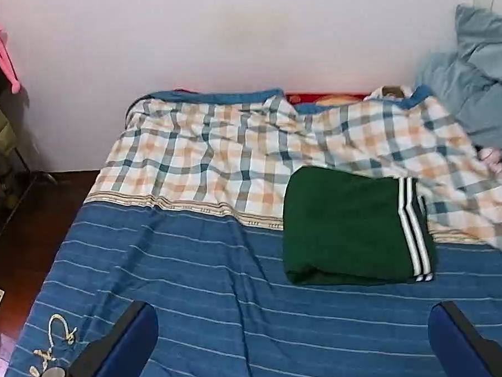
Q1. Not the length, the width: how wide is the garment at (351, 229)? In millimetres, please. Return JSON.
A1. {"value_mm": 305}

